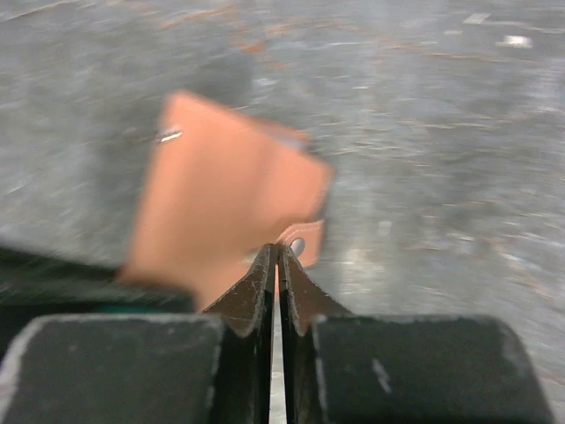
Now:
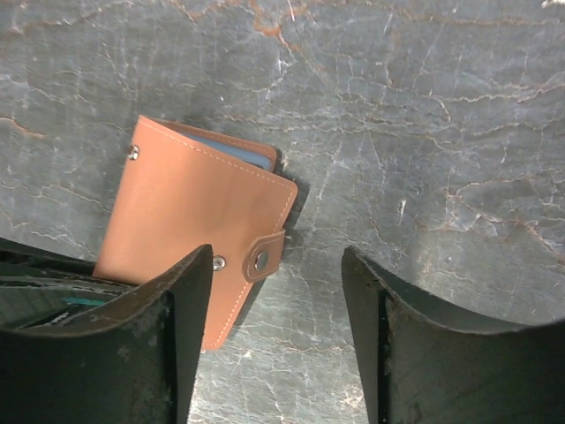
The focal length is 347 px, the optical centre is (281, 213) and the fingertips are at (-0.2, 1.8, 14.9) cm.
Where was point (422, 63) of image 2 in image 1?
[402, 89]
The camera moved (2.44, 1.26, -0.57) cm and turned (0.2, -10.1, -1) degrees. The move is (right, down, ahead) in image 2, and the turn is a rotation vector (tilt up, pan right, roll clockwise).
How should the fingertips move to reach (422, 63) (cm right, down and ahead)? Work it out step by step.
Same point in image 1: (402, 89)
Lens distortion: small
With the camera's turn undone = (402, 89) rotated by (-0.2, 10.1, 1) degrees = (478, 83)
Disparity in x = 478 - 422 = 56 px
Pixels from centre = 478 - 281 = 197 px
Depth = (focal length * move right - pixels from centre * move ahead) / disparity = (347 * 2.44 - 197 * (-0.57)) / 56 = (846.68 - (-112.29)) / 56 = 958.97 / 56 = 17.1 cm
Right of the camera = (x - centre x) * depth / focal length = (422 - 281) * 17.1 / 347 = 6.9 cm
Down from the camera = (y - centre y) * depth / focal length = (63 - 213) * 17.1 / 347 = -7.4 cm
Offset = (right, down, depth) - fingertips = (6.9, -7.4, 17.1) - (-0.2, 1.8, 14.9) = (7.1, -9.2, 2.2) cm
Between the fingers? no
